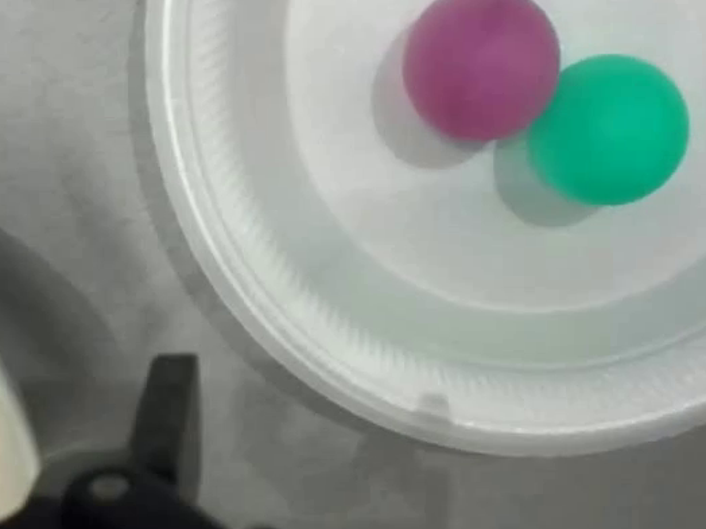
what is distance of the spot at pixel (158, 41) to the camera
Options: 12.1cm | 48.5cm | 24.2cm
24.2cm
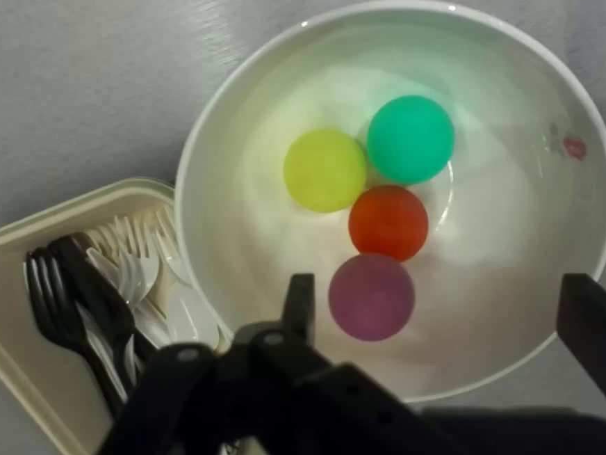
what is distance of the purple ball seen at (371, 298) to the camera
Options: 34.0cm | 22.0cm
22.0cm
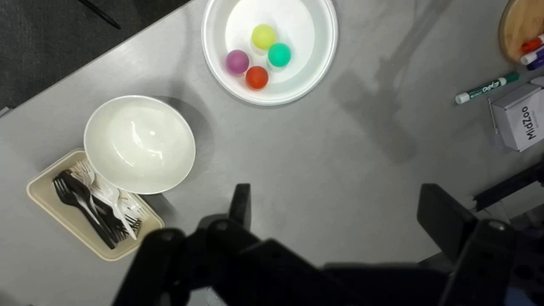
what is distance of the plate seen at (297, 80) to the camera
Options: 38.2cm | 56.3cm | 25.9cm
56.3cm
